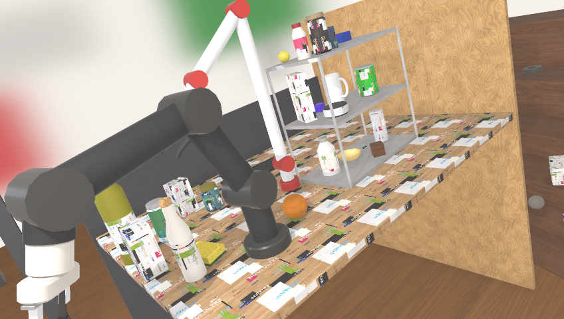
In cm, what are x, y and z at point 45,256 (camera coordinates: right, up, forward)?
(-37.5, -15.3, 60.1)

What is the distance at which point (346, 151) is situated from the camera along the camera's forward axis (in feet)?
4.896

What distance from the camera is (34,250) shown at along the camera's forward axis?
1.963 ft

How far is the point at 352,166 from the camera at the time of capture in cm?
138.8

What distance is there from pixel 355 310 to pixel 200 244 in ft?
3.704

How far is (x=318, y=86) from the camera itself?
85.90 inches

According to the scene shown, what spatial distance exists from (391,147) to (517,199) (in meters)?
0.631

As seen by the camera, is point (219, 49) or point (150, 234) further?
point (219, 49)

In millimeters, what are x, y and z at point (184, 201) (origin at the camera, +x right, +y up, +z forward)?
(-367, -156, 1426)

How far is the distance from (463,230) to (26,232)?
1826 mm

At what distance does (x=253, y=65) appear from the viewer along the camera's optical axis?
124.3 centimetres

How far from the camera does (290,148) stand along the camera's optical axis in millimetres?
1377

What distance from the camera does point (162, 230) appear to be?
48.94 inches

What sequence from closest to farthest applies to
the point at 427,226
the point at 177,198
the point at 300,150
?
the point at 177,198 → the point at 300,150 → the point at 427,226

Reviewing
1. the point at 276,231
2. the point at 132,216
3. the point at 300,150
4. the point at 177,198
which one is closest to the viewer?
the point at 276,231

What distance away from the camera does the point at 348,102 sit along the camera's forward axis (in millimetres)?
1419

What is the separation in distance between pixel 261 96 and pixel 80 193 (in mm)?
758

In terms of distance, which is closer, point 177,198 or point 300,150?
point 177,198

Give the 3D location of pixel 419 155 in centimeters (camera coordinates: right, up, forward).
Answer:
(48.5, 1.5, 133.7)

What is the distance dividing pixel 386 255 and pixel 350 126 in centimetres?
85.4

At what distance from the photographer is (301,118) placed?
4.382 feet

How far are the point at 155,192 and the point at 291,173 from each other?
643mm

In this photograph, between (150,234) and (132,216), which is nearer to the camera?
(150,234)
